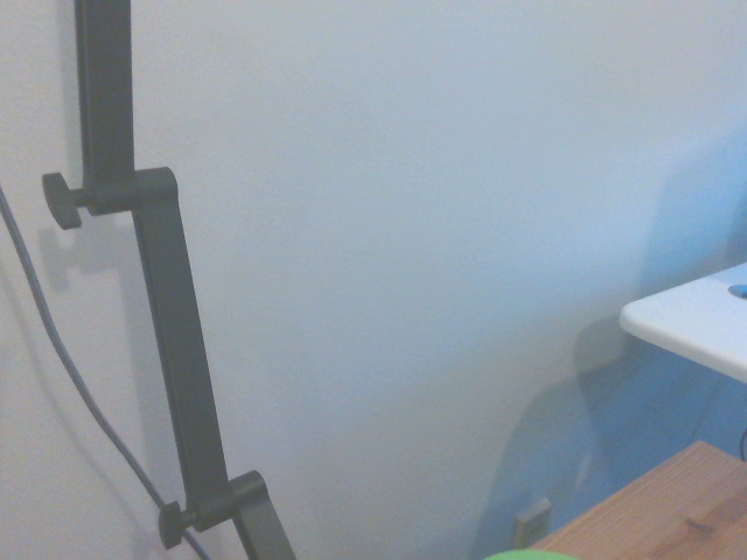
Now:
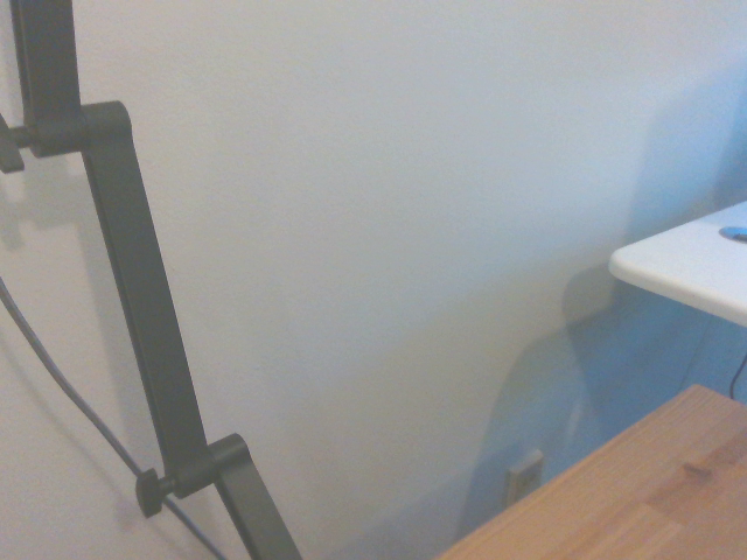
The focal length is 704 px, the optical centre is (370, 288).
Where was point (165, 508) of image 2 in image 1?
[184, 540]
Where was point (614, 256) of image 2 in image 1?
[624, 310]
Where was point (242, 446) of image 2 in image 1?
[260, 483]
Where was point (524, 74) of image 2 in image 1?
[540, 136]
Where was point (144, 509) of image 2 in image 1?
[164, 540]
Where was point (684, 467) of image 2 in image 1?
[687, 522]
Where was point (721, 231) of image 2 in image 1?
[731, 289]
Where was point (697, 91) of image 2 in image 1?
[709, 152]
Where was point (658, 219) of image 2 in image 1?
[670, 274]
